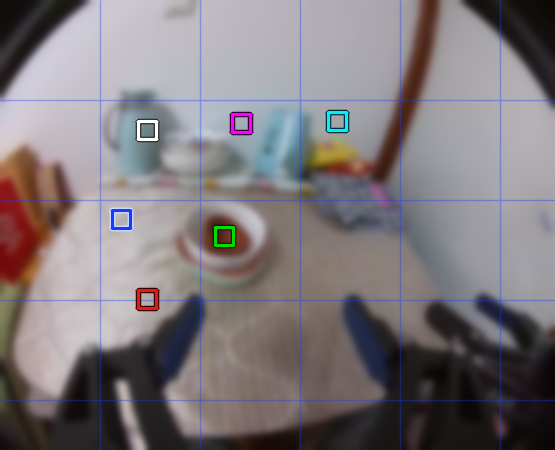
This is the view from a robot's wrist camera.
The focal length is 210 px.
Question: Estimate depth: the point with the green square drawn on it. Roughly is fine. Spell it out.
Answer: Thirty-two centimetres.

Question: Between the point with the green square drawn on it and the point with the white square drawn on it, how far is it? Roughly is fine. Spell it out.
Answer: Forty centimetres.

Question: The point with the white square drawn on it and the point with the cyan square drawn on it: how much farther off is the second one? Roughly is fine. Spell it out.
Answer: Twenty centimetres.

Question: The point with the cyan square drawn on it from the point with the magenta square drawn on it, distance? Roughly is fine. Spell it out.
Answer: Thirty-three centimetres.

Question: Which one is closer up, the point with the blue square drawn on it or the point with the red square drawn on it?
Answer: The point with the red square drawn on it.

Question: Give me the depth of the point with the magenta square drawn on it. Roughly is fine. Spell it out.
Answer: Fifty-eight centimetres.

